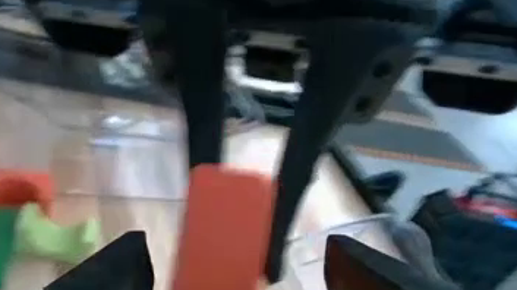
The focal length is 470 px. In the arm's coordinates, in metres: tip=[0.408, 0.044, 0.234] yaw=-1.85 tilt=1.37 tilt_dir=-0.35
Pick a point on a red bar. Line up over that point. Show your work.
Red bar: at (218, 254)
Where the gripper would land: (241, 255)
Offset right in the picture ≈ -0.005 m
Offset up in the picture ≈ 0.002 m
Picture right, in the arm's axes = (cos(yaw), sin(yaw)) = (cos(-1.85), sin(-1.85)) = (-0.276, -0.961)
Picture up, in the arm's axes = (-sin(yaw), cos(yaw)) = (0.961, -0.276)
Move = offset right × picture right + offset up × picture up = -0.005 × (-0.276, -0.961) + 0.002 × (0.961, -0.276) = (0.003, 0.004) m
Target = tip + move = (0.408, 0.044) + (0.003, 0.004) = (0.411, 0.048) m
Length of the move = √(0.003² + 0.004²) = 0.005 m
Lined up before moving (within 0.02 m)? 0.005 < 0.02, so yes
